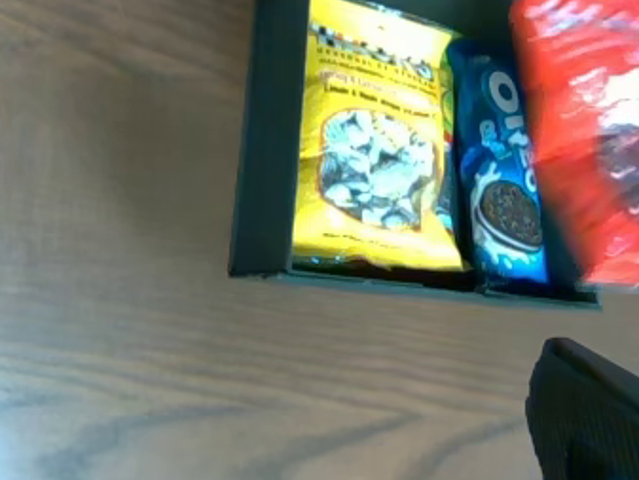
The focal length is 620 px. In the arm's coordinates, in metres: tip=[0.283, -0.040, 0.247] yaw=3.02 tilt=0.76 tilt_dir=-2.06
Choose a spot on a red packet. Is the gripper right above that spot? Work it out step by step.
Red packet: pixel (628, 80)
Going straight down, the gripper lands at: (81, 319)
Error right in the picture ~ 0.209 m
Error up in the picture ~ 0.106 m
Picture right, in the arm's axes = (cos(yaw), sin(yaw)) = (cos(3.02), sin(3.02)) = (-0.993, 0.121)
Picture up, in the arm's axes = (-sin(yaw), cos(yaw)) = (-0.121, -0.993)
Move = error right * picture right + error up * picture up = 0.209 * (-0.993, 0.121) + 0.106 * (-0.121, -0.993) = (-0.220, -0.080) m
Goal = tip + move = (0.283, -0.040) + (-0.220, -0.080) = (0.063, -0.120) m
Length of the move = sqrt((-0.220)**2 + (-0.080)**2) = 0.234 m
Lined up (within 0.02 m)? 0.234 >= 0.02, so no
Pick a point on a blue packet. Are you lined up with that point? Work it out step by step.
Blue packet: pixel (493, 143)
Going straight down, the gripper lands at: (81, 319)
Error right in the picture ~ 0.244 m
Error up in the picture ~ 0.111 m
Picture right, in the arm's axes = (cos(yaw), sin(yaw)) = (cos(3.02), sin(3.02)) = (-0.993, 0.121)
Picture up, in the arm's axes = (-sin(yaw), cos(yaw)) = (-0.121, -0.993)
Move = error right * picture right + error up * picture up = 0.244 * (-0.993, 0.121) + 0.111 * (-0.121, -0.993) = (-0.256, -0.081) m
Goal = tip + move = (0.283, -0.040) + (-0.256, -0.081) = (0.027, -0.121) m
Length of the move = sqrt((-0.256)**2 + (-0.081)**2) = 0.269 m
Lined up (within 0.02 m)? 0.269 >= 0.02, so no
